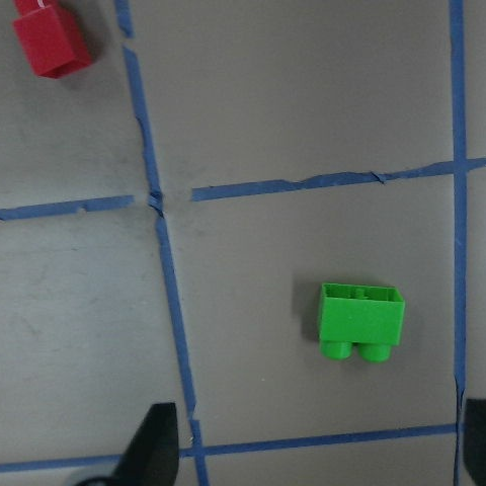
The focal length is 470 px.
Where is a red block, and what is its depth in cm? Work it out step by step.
Position in the image: (49, 32)
Opposite edges: (22, 45), (75, 22)
Size in the image = √((75 - 22)² + (45 - 22)²) = 58 px
True size ≈ 3.8 cm
Depth = focal length × true size / size in the image = 470 × 3.8 / 58 = 30.8 cm
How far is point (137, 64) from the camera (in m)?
0.34
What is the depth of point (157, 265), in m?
0.38
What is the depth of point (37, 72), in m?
0.31
